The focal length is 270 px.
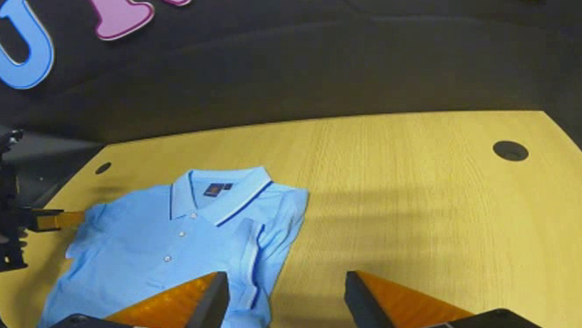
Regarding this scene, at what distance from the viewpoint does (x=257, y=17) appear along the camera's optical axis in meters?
0.329

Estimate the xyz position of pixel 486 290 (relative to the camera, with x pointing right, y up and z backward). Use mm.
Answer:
(212, -146, -182)

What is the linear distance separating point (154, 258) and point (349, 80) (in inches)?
17.68

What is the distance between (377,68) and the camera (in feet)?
1.321

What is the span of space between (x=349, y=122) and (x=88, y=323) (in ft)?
1.669

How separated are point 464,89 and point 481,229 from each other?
0.318m

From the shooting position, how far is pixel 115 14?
278mm

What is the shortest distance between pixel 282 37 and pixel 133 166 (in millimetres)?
463

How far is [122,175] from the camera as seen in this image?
525 mm

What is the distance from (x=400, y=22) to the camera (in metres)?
0.309

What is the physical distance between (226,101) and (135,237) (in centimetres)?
33.4

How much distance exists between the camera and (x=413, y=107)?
47.5 centimetres

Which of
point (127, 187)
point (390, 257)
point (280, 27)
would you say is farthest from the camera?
point (127, 187)

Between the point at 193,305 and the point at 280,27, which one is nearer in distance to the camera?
the point at 193,305

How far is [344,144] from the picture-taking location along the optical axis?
0.443 metres

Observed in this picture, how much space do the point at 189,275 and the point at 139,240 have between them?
128 millimetres

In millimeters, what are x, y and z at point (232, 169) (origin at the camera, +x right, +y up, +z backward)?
(-102, -10, -455)

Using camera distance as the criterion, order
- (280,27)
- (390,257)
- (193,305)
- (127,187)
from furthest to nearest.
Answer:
(127,187)
(280,27)
(390,257)
(193,305)

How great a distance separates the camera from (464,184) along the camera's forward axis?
0.309 m

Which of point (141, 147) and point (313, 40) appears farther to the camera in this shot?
point (141, 147)

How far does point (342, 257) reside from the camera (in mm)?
272

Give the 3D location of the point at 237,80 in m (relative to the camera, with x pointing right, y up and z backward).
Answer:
(-0.095, 0.174, -0.451)
